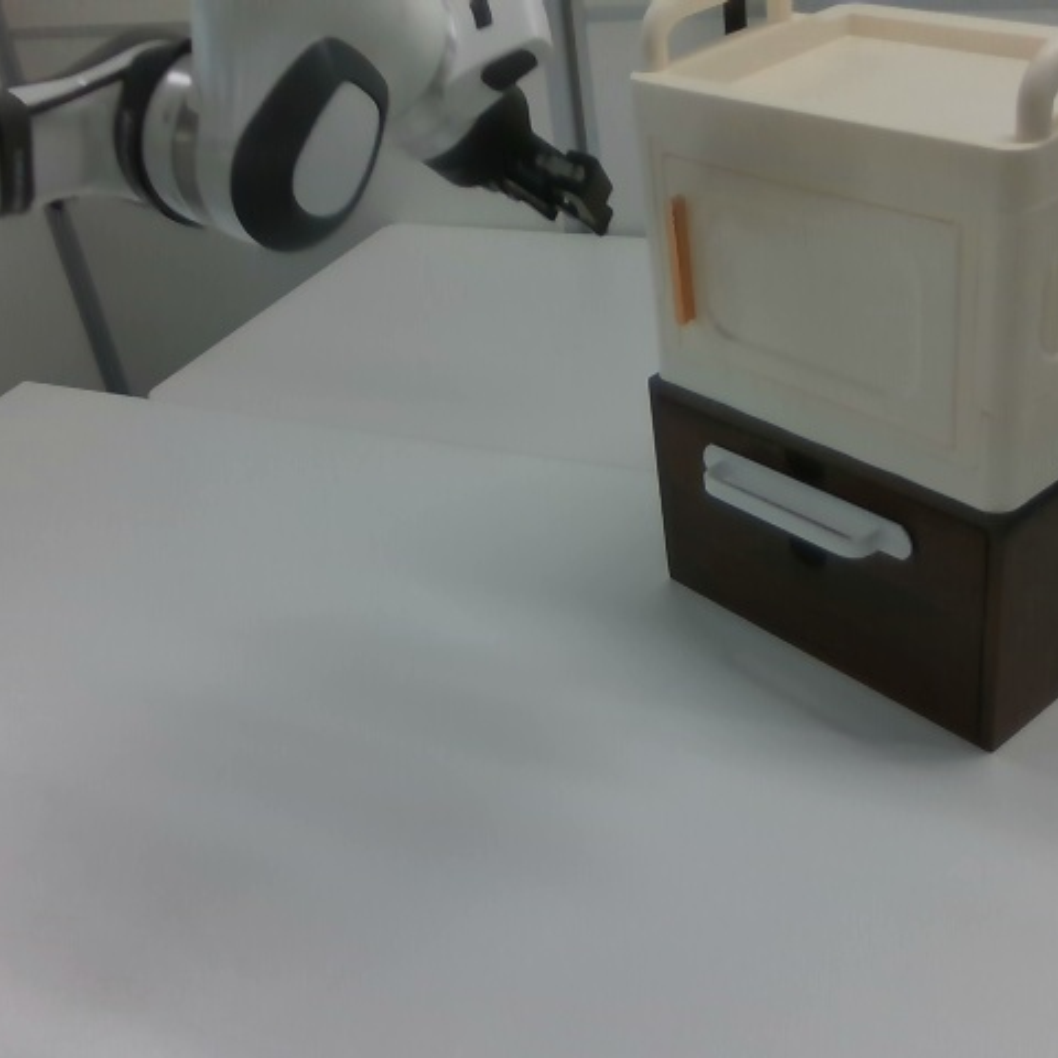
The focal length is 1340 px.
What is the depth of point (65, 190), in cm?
73.5
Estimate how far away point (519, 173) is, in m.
0.878
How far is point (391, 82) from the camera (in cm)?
74.3
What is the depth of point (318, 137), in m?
0.695
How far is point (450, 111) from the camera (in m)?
0.781
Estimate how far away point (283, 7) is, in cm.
67.4
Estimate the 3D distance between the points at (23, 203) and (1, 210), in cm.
1.4
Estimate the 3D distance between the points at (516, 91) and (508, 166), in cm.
4.6
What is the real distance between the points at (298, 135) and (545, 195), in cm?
24.4
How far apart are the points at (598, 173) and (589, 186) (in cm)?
1.2
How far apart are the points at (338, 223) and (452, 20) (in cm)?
14.1
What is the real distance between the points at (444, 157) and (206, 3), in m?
0.187
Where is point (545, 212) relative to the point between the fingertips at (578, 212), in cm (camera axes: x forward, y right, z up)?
0.5, -2.4, 0.1
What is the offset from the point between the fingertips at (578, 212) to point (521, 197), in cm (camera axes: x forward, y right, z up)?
-1.6, -4.1, 0.7
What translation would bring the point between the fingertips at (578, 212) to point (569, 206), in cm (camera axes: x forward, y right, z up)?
-6.2, -0.7, -1.0
